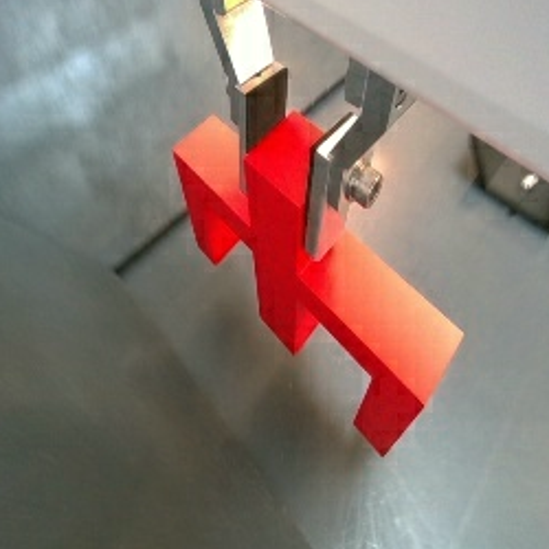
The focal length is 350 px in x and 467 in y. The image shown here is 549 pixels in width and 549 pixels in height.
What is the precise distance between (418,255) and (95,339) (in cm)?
24.3

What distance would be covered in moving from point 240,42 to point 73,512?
0.142 m

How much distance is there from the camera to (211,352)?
0.808 ft

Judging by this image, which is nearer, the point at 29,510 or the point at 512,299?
the point at 29,510

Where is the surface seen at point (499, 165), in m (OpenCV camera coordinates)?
(0.211, -0.077, 0.324)

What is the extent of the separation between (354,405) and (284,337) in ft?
0.198

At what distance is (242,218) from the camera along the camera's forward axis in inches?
6.78

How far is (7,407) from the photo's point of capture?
13.7 cm

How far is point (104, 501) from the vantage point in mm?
134

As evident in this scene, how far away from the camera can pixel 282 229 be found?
14.6 centimetres

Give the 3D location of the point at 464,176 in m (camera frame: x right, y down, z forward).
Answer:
(0.180, -0.070, 0.328)

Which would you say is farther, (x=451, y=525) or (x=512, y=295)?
(x=512, y=295)

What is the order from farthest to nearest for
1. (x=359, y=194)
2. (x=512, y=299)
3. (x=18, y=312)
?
1. (x=512, y=299)
2. (x=18, y=312)
3. (x=359, y=194)

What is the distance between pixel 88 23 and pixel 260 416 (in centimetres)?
25.8

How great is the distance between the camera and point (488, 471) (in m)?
0.210

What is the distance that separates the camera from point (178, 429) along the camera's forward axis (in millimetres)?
187

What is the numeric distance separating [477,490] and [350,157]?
18.4cm

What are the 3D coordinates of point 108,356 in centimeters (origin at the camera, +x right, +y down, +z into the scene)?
(-9.5, 3.6, 19.5)

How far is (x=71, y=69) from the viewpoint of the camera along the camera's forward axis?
25.6 cm

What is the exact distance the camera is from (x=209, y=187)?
182 mm

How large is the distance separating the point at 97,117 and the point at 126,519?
0.735ft

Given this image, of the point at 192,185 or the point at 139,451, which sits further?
the point at 192,185

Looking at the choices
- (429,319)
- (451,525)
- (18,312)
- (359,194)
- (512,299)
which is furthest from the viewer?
(512,299)
